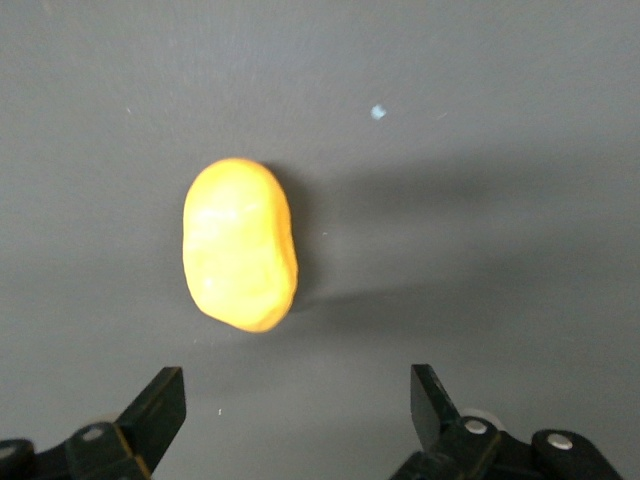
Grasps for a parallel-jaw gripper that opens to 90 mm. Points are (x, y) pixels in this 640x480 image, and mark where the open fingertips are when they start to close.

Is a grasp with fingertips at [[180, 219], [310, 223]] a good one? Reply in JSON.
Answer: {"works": true}

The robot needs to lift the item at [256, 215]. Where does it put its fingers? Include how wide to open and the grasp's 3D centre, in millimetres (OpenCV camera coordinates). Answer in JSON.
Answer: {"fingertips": [[179, 249], [313, 231]], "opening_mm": 78, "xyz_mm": [-44, -2, 218]}

